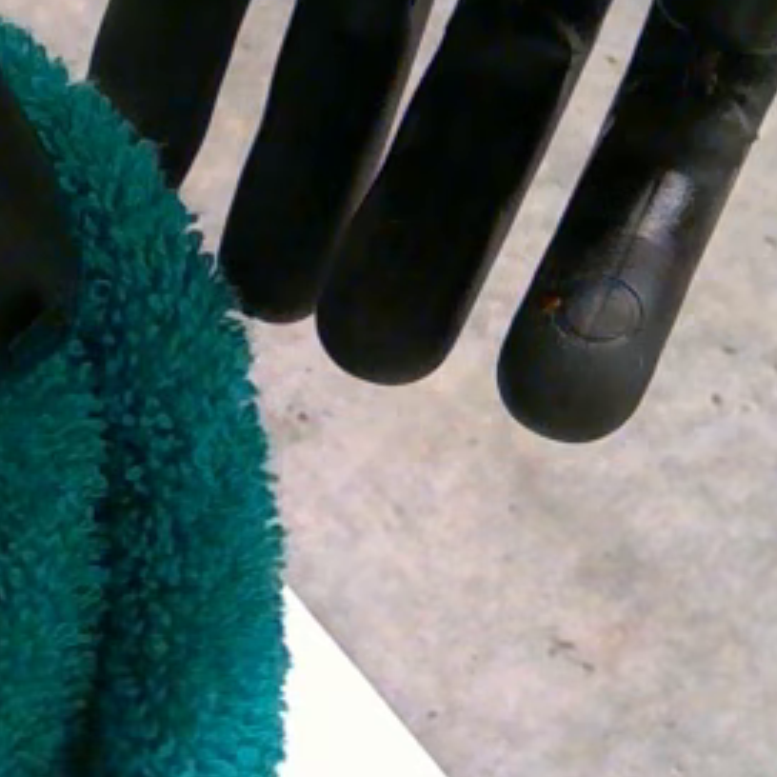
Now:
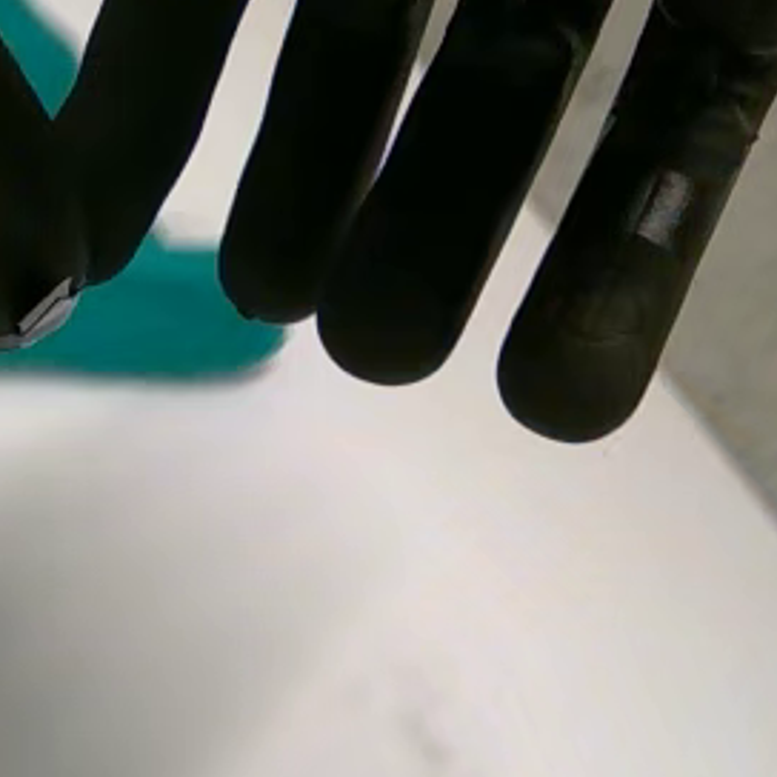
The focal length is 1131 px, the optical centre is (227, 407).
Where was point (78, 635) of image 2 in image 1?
out of view
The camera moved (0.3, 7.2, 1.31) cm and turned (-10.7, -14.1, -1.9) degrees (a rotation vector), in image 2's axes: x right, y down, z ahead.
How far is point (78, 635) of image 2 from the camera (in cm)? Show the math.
Match in image 1: out of view, so can't triangulate
Estimated depth ~ 28.0 cm
